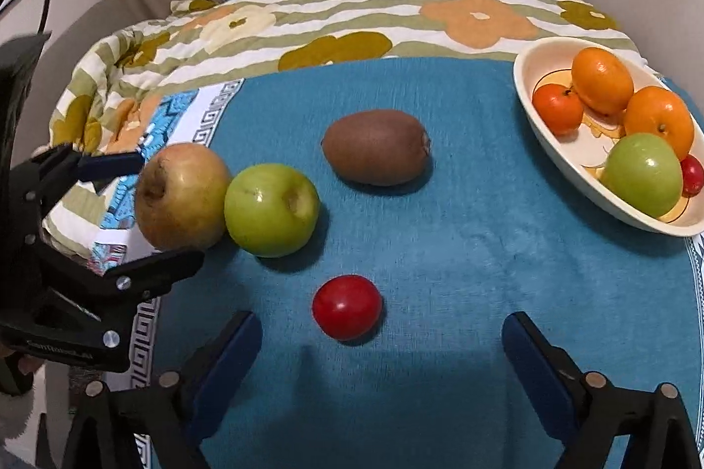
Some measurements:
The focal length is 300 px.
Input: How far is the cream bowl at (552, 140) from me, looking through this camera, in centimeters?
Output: 14.8 centimeters
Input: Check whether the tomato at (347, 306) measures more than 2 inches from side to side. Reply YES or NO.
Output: NO
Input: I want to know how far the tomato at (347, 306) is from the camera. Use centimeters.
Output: 13.5 centimeters
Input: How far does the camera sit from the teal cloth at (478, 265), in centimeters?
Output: 16.0 centimeters
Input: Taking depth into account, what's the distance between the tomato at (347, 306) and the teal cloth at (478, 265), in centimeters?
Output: 7.5 centimeters
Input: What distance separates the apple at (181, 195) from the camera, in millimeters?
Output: 139 millimeters
